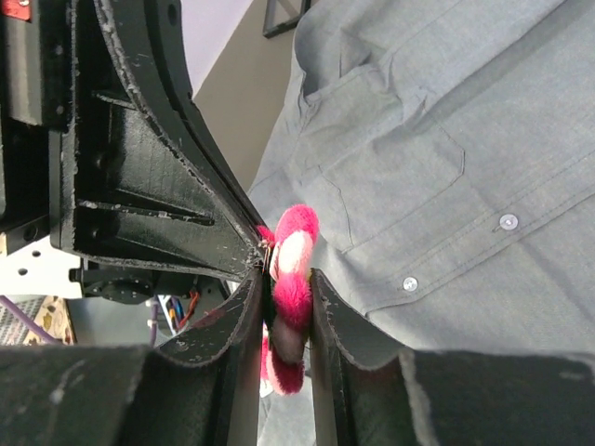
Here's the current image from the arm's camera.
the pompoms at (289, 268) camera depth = 120 millimetres
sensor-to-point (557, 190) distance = 250 millimetres
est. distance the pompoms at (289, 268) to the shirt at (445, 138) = 243 millimetres
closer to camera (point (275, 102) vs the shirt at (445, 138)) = the shirt at (445, 138)
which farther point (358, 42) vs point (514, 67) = point (358, 42)
